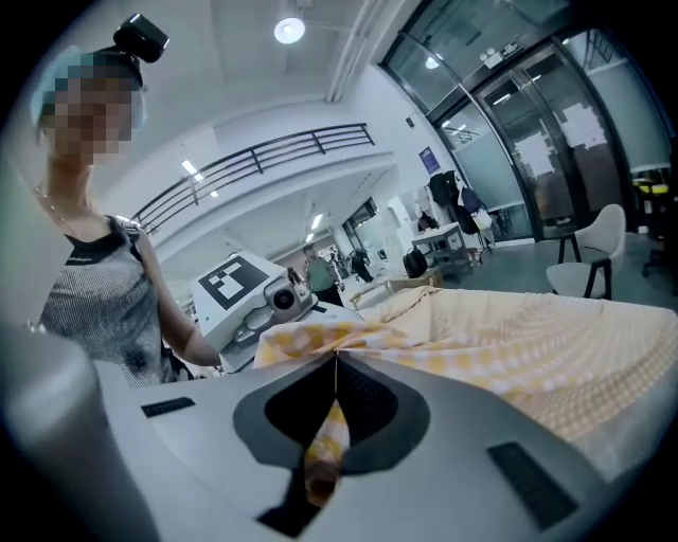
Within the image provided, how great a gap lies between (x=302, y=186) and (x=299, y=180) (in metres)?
0.137

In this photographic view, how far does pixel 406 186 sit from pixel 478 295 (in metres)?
3.433

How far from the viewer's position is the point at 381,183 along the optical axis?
3.669m

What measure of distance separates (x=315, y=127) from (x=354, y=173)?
1471 millimetres

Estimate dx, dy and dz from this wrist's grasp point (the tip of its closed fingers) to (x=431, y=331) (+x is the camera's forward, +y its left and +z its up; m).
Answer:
(0.356, -0.313, -0.131)

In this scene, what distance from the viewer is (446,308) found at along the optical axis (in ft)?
1.726

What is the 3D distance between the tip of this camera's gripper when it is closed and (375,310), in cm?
67.7

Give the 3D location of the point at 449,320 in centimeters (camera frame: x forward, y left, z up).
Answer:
(46.3, -37.6, -15.1)

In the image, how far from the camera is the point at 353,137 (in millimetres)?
2883

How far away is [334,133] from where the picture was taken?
2.767 metres

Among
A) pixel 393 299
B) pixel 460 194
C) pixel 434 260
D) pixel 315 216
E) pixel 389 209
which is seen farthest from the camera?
pixel 315 216

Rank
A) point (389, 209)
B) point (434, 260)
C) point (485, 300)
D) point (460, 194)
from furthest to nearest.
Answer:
1. point (389, 209)
2. point (434, 260)
3. point (460, 194)
4. point (485, 300)

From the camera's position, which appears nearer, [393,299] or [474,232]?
[393,299]

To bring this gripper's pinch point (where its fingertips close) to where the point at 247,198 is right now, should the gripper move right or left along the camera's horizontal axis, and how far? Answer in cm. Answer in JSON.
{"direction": "left", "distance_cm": 146.9}

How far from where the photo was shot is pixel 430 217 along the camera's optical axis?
2.758 meters

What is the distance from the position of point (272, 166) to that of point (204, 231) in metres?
1.640

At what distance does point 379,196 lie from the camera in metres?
4.002

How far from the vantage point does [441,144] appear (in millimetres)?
2045

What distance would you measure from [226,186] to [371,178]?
3.337 metres

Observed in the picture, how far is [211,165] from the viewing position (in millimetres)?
2175

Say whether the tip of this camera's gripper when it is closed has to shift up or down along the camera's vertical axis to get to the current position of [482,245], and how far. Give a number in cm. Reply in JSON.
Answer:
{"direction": "up", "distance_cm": 56.5}

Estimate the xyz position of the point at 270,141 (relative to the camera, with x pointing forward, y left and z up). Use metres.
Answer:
(2.433, 1.308, 2.617)

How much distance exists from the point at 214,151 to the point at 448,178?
167.58 inches

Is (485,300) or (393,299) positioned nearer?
(485,300)

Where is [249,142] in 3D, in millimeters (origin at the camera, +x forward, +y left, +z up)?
(2371, 1745, 2634)

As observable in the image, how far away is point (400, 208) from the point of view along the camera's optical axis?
319.8 centimetres
